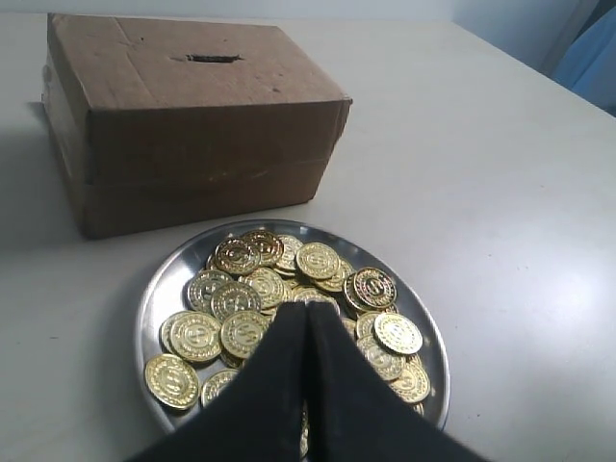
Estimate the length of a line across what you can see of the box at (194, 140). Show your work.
Physical size ≈ 16.8 cm
Endpoints: (190, 222), (200, 22)
Size in the image = √((200 - 190)² + (222 - 22)²) = 200 px
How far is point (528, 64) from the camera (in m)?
1.342
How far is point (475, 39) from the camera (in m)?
0.967
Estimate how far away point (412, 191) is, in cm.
48.7
